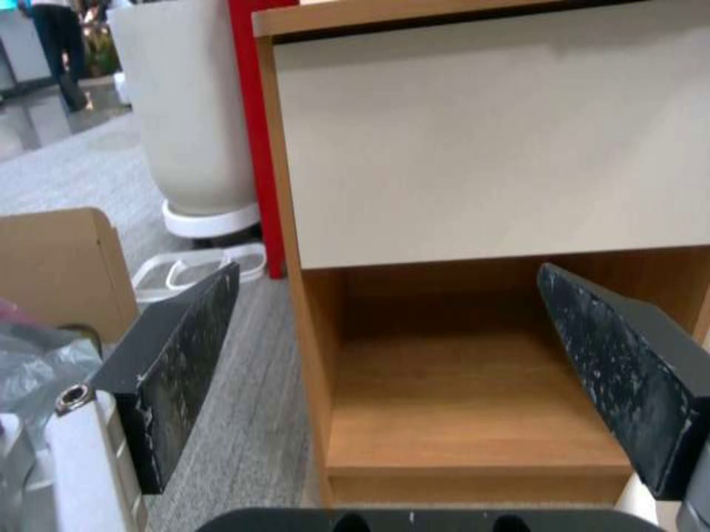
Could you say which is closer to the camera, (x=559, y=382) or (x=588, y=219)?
(x=588, y=219)

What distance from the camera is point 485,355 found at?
1.802ft

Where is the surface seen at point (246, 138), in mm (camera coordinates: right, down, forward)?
(-284, -246, 932)

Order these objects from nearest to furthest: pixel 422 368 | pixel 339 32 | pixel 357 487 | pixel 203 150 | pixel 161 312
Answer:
1. pixel 161 312
2. pixel 339 32
3. pixel 357 487
4. pixel 422 368
5. pixel 203 150

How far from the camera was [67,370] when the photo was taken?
519mm

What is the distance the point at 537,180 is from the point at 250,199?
0.827m

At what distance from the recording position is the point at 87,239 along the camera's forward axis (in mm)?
704

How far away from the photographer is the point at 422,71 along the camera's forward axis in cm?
27.1

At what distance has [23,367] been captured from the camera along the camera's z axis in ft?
1.548

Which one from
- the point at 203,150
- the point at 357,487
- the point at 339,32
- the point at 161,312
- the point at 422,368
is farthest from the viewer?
the point at 203,150

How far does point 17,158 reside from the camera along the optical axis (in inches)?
88.79

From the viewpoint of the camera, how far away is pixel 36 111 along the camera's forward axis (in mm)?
3971

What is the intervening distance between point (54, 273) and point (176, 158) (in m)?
0.322

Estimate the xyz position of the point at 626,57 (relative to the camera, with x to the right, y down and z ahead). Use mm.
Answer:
(194, -112, 256)

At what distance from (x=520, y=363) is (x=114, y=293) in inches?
30.57

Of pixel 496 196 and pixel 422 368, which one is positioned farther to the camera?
pixel 422 368

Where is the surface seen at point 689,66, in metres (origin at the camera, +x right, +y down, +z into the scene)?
(0.237, -0.106, 0.254)

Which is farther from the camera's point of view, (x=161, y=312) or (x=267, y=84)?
(x=267, y=84)

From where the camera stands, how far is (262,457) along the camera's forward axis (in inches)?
21.10

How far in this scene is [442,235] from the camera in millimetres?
321

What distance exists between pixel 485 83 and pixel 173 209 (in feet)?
3.138

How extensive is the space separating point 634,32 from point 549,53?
0.183ft

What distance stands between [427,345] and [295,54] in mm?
408
